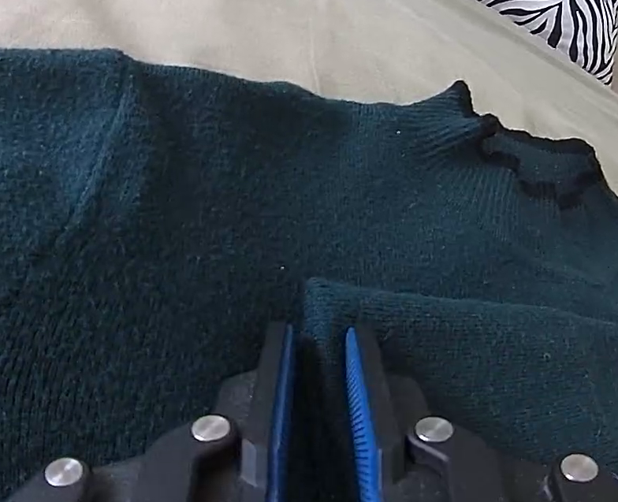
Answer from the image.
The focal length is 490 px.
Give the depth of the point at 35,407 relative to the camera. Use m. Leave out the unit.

0.080

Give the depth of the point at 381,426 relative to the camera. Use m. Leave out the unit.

0.082

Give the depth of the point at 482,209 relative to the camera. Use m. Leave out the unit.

0.188

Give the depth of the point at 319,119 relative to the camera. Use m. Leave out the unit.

0.171

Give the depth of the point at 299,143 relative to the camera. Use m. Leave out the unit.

0.159

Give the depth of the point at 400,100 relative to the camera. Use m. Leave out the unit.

0.226

